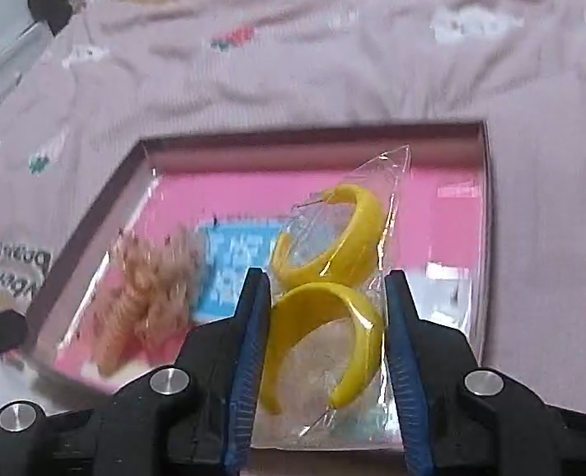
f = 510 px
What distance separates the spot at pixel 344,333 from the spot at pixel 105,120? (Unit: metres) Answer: 0.497 m
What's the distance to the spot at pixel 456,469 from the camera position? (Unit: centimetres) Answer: 7.1 cm
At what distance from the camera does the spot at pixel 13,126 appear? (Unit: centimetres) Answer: 62.5 cm
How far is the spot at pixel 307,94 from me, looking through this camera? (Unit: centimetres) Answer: 45.6 cm
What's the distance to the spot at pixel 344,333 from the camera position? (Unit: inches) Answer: 5.1 in
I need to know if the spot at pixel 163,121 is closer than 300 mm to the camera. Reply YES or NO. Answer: NO
